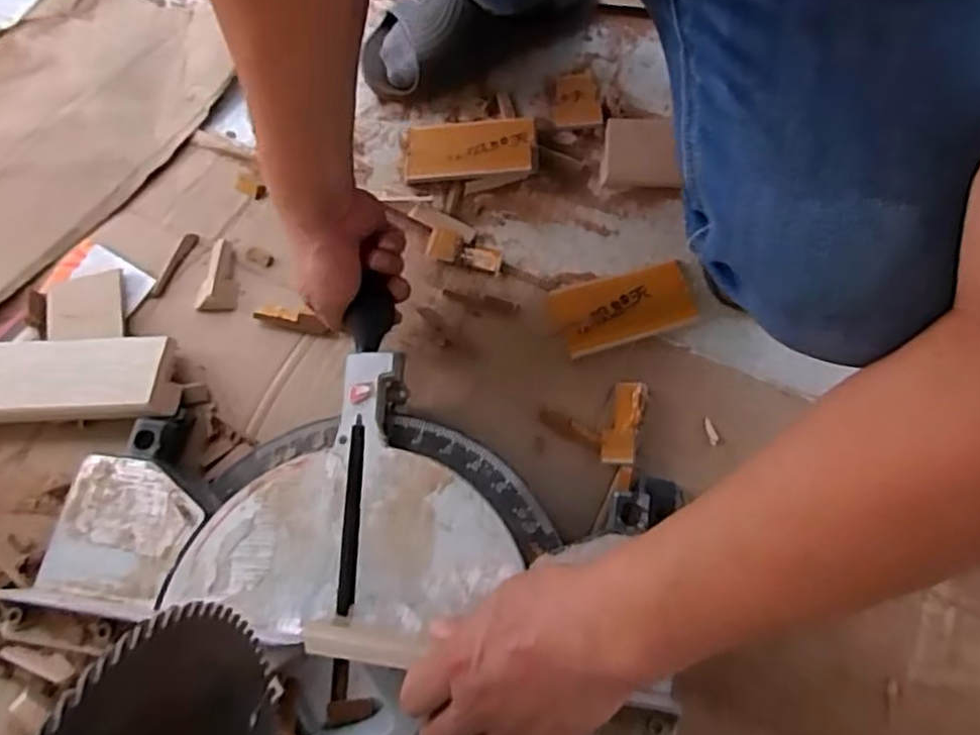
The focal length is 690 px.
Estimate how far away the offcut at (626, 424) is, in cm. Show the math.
Endpoints: (631, 382), (615, 467)
Physical size ≈ 7.4 cm
Size in the image = √((631 - 615)² + (467 - 382)²) = 86 px
Depth = focal length · physical size / size in the image = 690 · 7.4 / 86 = 59.4 cm
